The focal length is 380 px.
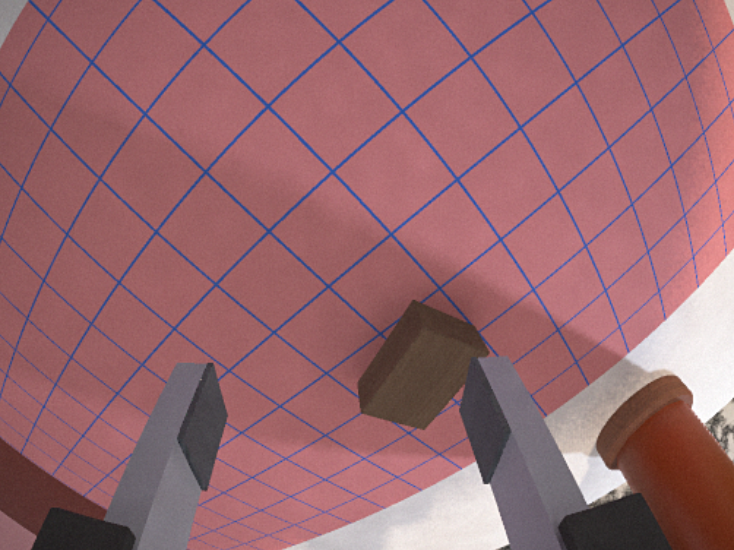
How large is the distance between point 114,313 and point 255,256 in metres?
0.077

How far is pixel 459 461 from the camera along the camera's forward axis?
22.3 centimetres

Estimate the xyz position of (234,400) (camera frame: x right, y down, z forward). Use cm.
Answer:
(-6.7, 6.4, 17.9)

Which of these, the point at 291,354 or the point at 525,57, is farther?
the point at 291,354

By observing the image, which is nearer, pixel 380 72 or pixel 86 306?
pixel 380 72

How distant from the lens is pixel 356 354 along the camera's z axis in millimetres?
172

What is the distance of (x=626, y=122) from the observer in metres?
0.132

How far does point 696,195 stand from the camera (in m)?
0.152

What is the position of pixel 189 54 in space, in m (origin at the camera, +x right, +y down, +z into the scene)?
(-0.061, -0.077, 0.107)

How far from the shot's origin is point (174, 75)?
0.110 metres

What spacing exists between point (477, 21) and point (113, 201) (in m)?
0.154

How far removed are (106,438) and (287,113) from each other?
0.223 m

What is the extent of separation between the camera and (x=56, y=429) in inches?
7.24

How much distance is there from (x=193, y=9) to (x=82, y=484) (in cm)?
33.4

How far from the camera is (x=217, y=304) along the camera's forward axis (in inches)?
6.03

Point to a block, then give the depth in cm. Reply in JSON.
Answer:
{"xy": [418, 367], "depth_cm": 15.1}

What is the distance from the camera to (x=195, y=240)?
0.457 feet
